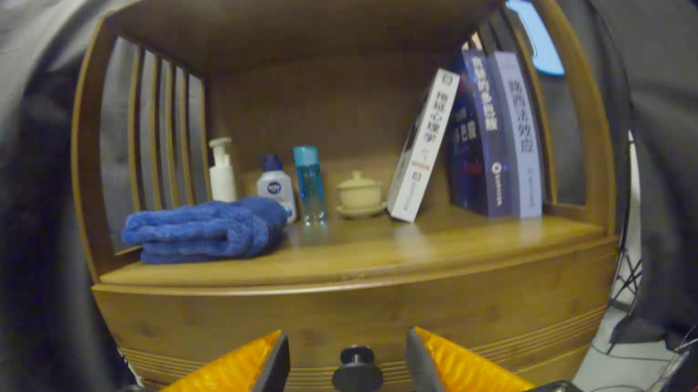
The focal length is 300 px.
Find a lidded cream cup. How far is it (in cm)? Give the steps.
Position in the image: (361, 193)
Endpoints: (337, 194), (383, 194)
Size in pixels = 383 - 337 = 46 px
True size: about 7.2 cm
Distance = focal length * true size / size in pixels = 300 * 7.2 / 46 = 47.0 cm
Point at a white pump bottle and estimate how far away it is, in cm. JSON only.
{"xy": [223, 169], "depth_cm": 48.5}
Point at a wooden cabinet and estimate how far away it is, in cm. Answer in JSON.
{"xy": [197, 327], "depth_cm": 22.0}
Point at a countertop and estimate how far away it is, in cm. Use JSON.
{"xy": [397, 245], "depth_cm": 28.5}
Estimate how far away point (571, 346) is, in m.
0.223
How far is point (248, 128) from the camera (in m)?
0.552
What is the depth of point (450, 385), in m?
0.090
